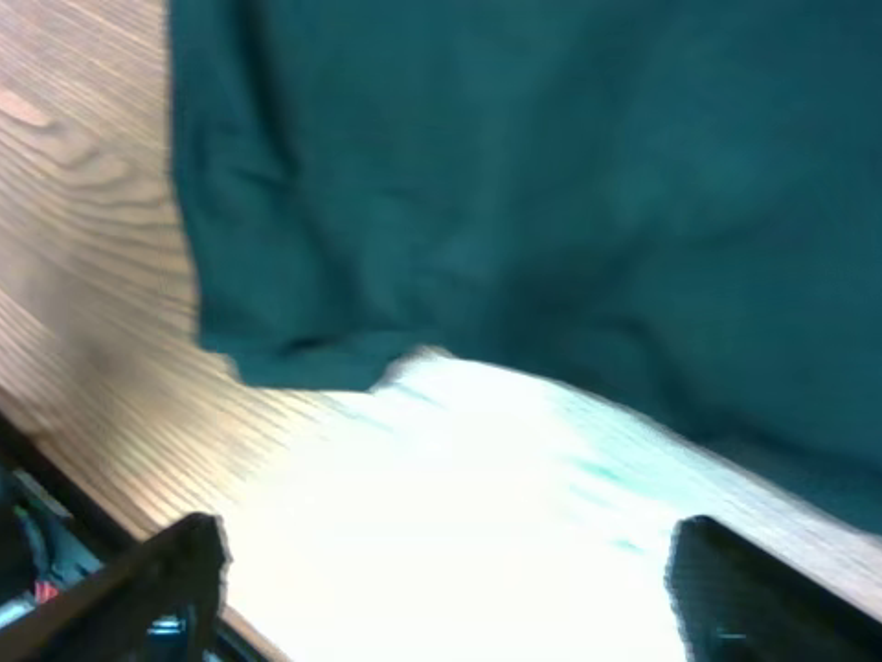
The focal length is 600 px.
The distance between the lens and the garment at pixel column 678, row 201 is eight inches.
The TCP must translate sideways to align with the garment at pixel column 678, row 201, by three inches right.
